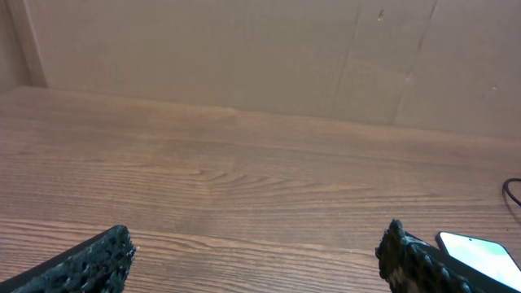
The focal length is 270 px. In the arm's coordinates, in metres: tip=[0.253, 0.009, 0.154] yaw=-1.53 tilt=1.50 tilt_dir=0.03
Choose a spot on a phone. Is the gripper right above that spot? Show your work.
Phone: at (483, 255)
Where the gripper would land: below the image
Gap right in the image: about 0.279 m
Gap up in the image: about 0.136 m
Image right, in the arm's axes = (cos(yaw), sin(yaw)) = (cos(-1.53), sin(-1.53)) = (0.041, -0.999)
Image up, in the arm's axes = (-sin(yaw), cos(yaw)) = (0.999, 0.041)
Move = gap right * image right + gap up * image up = 0.279 * (0.041, -0.999) + 0.136 * (0.999, 0.041) = (0.147, -0.273) m
Target = tip + move = (0.253, 0.009) + (0.147, -0.273) = (0.400, -0.264) m
Length of the move = sqrt(0.147^2 + (-0.273)^2) = 0.310 m
Lined up (within 0.02 m)? 0.310 >= 0.02, so no
